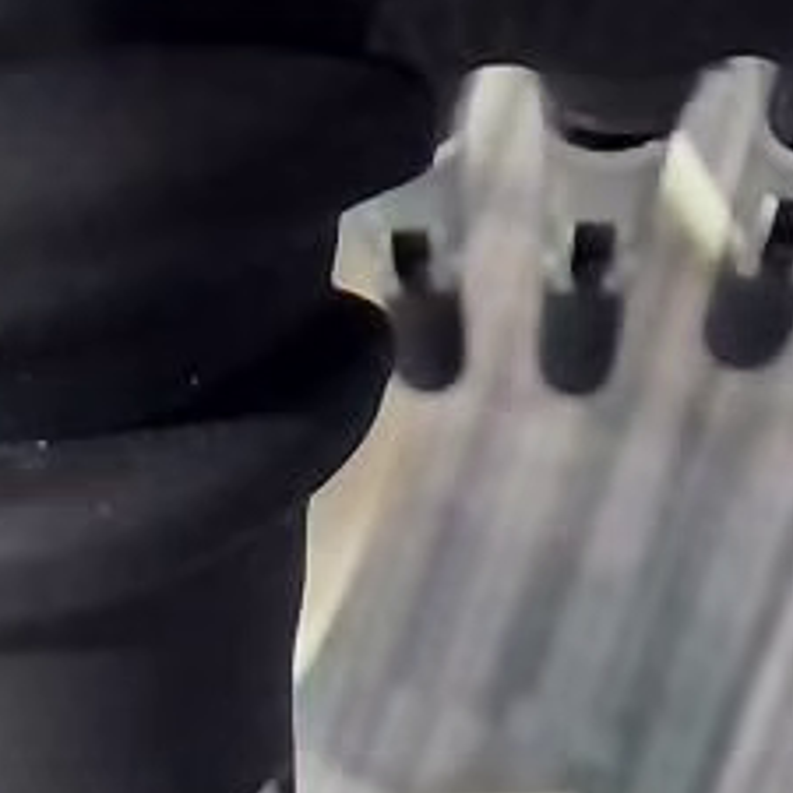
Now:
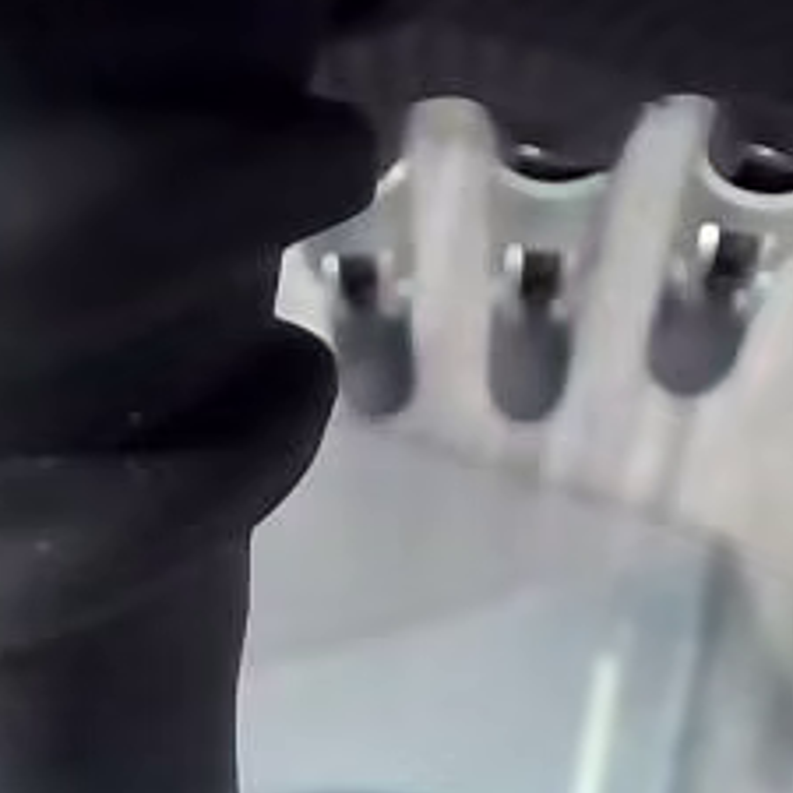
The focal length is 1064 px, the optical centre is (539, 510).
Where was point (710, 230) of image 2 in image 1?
moved
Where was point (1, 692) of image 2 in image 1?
on the gripper
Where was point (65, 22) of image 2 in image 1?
on the gripper
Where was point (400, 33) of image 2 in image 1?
on the gripper
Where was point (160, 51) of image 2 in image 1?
on the gripper
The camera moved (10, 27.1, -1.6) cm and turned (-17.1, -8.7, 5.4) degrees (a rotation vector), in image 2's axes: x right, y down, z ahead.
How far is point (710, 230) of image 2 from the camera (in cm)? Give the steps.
Same point in image 1: it moved, so can't triangulate
Estimated depth: about 17.4 cm
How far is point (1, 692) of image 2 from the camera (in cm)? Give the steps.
Same point in image 1: it moves with the camera, so can't triangulate
Estimated depth: about 5.9 cm
